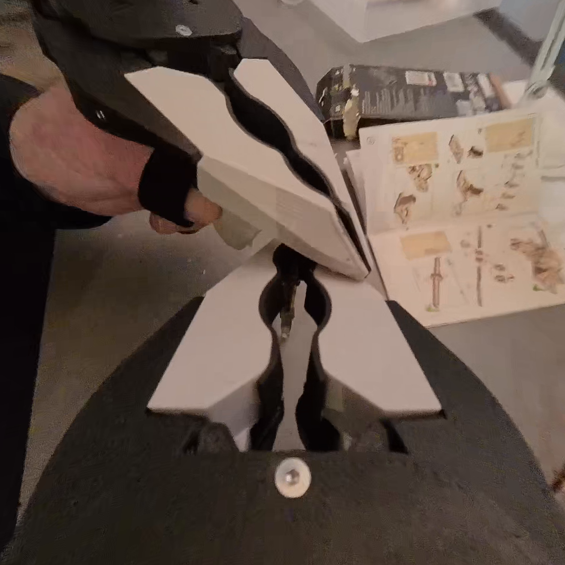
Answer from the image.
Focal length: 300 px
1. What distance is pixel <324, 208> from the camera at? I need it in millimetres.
97
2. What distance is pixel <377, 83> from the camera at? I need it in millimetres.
312
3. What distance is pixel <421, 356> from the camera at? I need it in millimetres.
75
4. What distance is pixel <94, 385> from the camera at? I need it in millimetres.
211
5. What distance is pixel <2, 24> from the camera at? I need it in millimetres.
1726
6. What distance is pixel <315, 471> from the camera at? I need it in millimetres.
52
